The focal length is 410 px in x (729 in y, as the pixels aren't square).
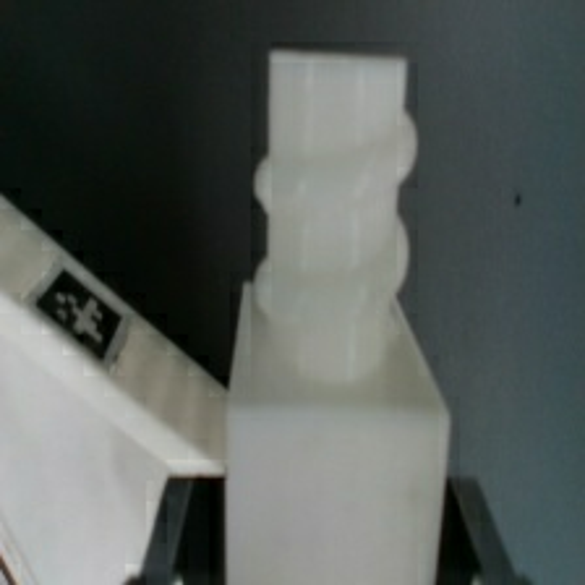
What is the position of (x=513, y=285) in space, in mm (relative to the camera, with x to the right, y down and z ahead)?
(83, 0, 159)

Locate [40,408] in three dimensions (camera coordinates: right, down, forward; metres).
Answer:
(-0.090, 0.024, 0.146)

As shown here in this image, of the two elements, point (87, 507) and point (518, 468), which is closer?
point (87, 507)

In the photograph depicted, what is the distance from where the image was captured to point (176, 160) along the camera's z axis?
0.450ft

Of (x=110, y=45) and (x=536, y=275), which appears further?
(x=536, y=275)

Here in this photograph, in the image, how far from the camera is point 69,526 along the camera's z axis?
6.07 inches

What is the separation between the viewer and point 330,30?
13.5cm

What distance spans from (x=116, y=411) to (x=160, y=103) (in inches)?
2.22

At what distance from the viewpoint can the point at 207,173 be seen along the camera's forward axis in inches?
5.47

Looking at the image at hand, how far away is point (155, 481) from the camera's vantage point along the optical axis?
15.5 cm

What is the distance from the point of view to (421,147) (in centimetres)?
14.5

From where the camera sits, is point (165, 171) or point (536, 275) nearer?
point (165, 171)

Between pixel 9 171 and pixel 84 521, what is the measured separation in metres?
0.075

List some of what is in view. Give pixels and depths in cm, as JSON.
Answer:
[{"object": "white tabletop", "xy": [105, 393], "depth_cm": 11.4}]

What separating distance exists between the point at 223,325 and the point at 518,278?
11.2cm

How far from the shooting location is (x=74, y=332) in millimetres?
117

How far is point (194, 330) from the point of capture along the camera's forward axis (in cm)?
14.8
